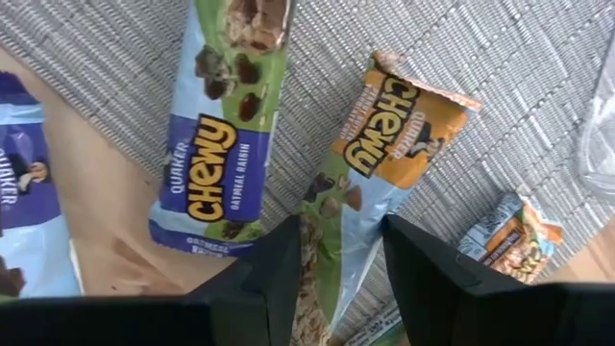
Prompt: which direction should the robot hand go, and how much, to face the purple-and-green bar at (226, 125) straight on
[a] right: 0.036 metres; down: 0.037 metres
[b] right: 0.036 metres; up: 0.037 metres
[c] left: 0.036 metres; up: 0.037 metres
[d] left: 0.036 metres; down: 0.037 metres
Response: c

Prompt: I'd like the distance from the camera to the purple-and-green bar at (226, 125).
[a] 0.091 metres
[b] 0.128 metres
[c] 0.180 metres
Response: a

